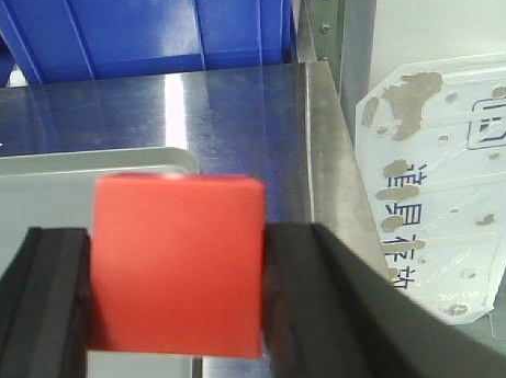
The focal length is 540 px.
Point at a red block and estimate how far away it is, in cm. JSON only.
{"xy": [178, 238], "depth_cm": 10.4}
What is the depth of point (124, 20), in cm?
57.6
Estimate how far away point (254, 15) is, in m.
0.557
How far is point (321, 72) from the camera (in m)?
0.566
